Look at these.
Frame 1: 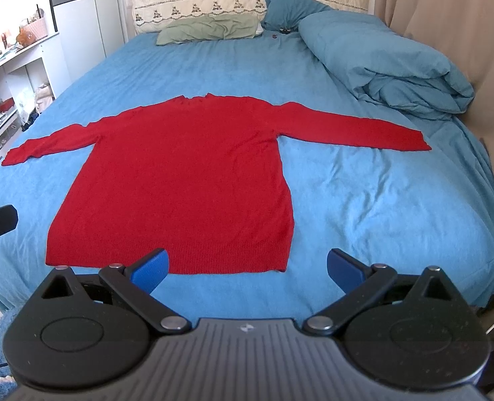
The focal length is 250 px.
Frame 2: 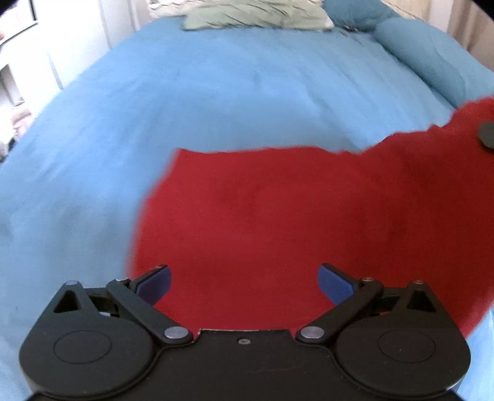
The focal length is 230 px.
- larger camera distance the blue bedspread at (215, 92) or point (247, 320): The blue bedspread at (215, 92)
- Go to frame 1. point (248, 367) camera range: 45 millimetres
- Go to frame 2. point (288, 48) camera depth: 532 millimetres
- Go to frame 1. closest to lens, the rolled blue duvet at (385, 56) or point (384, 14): The rolled blue duvet at (385, 56)
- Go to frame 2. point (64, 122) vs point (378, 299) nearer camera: Point (378, 299)
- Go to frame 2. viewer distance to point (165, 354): 51 millimetres
